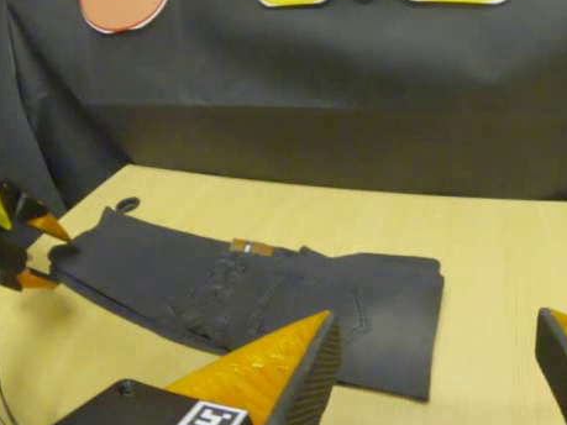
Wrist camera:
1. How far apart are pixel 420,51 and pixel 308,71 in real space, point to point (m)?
0.173
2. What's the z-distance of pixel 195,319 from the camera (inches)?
19.4
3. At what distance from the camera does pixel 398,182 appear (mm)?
639
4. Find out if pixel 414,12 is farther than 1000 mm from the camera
no
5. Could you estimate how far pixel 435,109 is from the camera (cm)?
52.0
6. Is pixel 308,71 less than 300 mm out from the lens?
no
